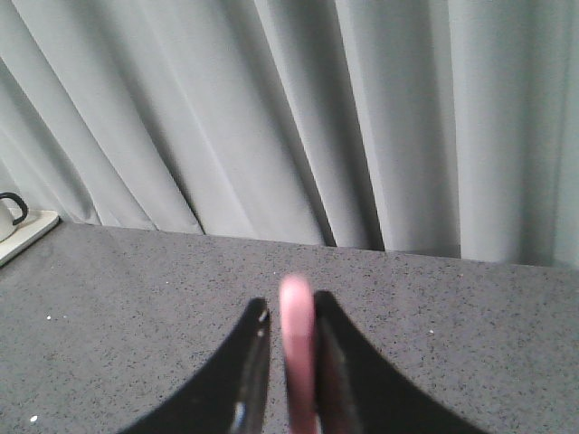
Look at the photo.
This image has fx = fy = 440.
How far does the chopstick located at [297, 353] lie from the point of view of this shot? I need it in centimeters. Just the number.
=> 9.6
